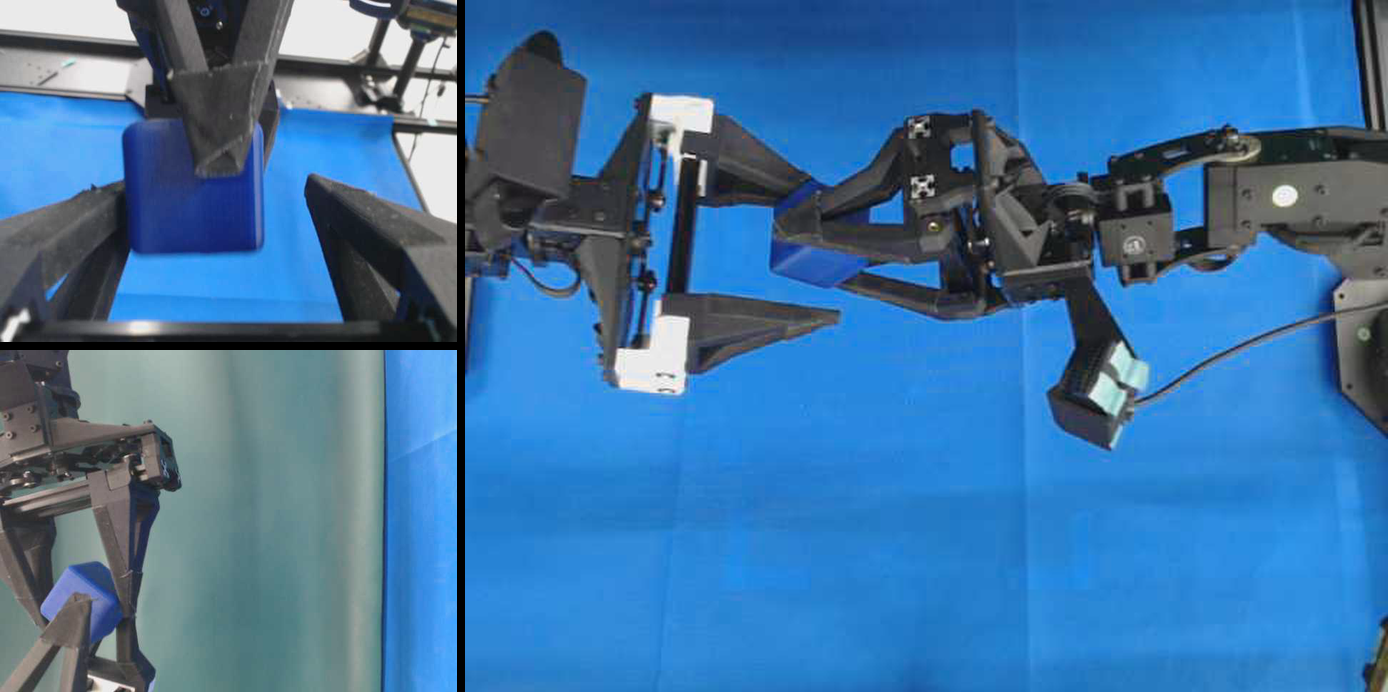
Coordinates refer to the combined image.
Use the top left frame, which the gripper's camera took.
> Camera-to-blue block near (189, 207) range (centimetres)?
12.9 centimetres.
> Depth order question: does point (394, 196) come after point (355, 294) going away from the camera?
Yes.
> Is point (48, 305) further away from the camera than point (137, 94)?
No.
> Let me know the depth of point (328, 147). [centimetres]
65.3 centimetres.
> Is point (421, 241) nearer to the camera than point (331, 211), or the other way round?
Point (421, 241).
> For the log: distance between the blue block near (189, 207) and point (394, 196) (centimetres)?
52.1 centimetres.
